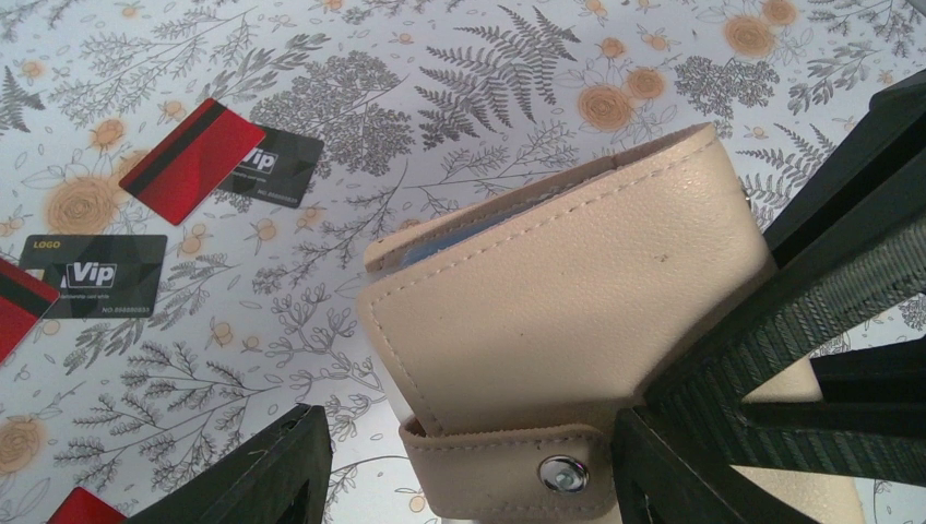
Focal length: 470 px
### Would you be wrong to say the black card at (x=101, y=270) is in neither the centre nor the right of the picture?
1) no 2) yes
1)

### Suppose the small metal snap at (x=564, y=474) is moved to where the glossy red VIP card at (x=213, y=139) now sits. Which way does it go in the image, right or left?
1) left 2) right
1)

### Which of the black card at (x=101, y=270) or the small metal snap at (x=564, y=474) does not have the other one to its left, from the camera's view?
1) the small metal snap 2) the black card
2)

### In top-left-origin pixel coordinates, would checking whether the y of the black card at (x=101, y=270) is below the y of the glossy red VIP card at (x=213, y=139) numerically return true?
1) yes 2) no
2)

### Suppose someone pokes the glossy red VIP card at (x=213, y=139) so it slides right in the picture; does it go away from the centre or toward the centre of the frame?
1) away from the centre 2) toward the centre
2)

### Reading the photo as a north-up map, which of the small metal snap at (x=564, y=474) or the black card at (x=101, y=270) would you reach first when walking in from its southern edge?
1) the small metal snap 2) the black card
1)

